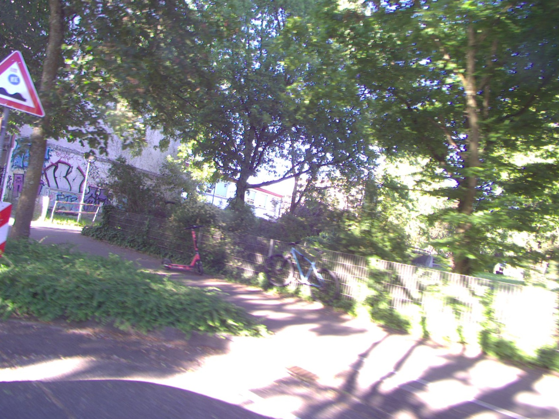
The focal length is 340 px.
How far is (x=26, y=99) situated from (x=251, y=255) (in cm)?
693

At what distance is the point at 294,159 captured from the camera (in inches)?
779

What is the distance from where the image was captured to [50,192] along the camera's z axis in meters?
19.4

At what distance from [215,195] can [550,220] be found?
4080cm

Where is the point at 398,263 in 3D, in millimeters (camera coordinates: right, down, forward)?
(2725, 1208, 8038)

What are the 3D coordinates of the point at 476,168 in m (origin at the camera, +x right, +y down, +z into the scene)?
(4.12, -0.82, 7.42)

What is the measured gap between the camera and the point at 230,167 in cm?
1490

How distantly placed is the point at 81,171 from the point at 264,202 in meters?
34.0

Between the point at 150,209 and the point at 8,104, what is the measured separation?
856 cm

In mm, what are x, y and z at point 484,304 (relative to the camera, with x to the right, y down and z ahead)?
(4373, 1969, 7512)

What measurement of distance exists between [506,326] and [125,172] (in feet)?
37.4

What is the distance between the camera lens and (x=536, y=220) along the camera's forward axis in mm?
6290

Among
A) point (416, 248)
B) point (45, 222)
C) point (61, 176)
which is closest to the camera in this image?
point (416, 248)

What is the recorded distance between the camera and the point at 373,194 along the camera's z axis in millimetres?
8331

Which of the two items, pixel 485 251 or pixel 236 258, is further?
pixel 236 258

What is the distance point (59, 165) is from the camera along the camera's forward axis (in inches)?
798

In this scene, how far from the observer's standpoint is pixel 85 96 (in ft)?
16.0

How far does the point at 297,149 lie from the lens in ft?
65.0

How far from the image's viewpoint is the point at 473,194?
7.69m

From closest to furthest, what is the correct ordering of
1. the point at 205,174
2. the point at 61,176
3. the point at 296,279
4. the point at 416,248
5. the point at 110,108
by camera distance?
1. the point at 110,108
2. the point at 296,279
3. the point at 416,248
4. the point at 61,176
5. the point at 205,174

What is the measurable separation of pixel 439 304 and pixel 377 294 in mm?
1737

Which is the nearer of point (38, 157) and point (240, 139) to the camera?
point (38, 157)

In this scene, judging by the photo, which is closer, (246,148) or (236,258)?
(236,258)
